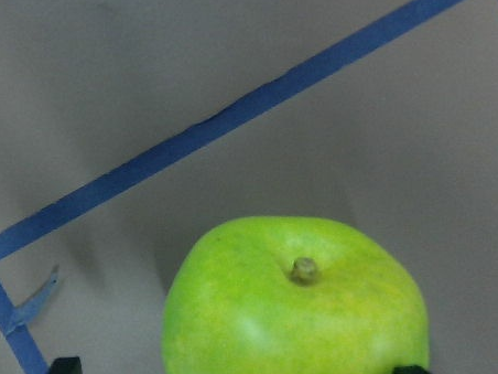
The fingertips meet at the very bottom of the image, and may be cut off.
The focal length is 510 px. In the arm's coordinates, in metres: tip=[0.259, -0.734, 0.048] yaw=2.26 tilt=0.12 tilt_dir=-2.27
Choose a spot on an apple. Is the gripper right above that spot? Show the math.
Apple: pixel (298, 329)
Spot straight below the gripper: (234, 366)
Offset right in the image ≈ 0.018 m
Offset up in the image ≈ 0.015 m
Image right, in the arm's axes = (cos(yaw), sin(yaw)) = (cos(2.26), sin(2.26)) = (-0.636, 0.772)
Image up, in the arm's axes = (-sin(yaw), cos(yaw)) = (-0.772, -0.636)
Move = offset right · image right + offset up · image up = 0.018 · (-0.636, 0.772) + 0.015 · (-0.772, -0.636) = (-0.023, 0.004) m
Goal = tip + move = (0.259, -0.734) + (-0.023, 0.004) = (0.236, -0.730) m
Length of the move = √((-0.023)² + 0.004²) = 0.023 m
Lined up (within 0.02 m)? 0.023 ≥ 0.02, so no
